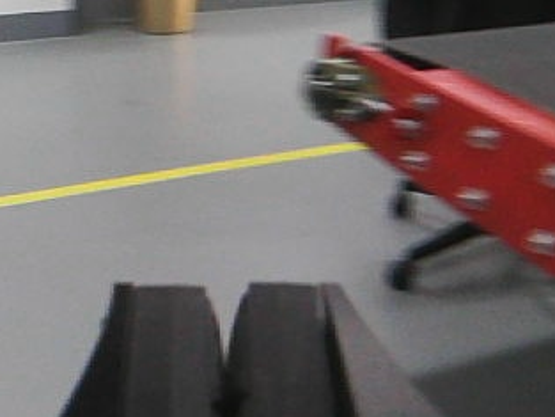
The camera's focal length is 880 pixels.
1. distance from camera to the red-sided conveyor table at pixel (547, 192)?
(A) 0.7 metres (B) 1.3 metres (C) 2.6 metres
(A) 0.7 metres
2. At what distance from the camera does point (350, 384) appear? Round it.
0.1 metres
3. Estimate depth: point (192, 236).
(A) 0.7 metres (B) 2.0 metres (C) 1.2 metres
(B) 2.0 metres
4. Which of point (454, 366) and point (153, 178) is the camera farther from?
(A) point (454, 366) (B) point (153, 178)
(B) point (153, 178)
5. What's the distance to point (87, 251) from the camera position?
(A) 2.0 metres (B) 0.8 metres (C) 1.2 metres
(A) 2.0 metres
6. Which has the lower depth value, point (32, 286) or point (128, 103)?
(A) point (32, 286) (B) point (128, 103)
(A) point (32, 286)
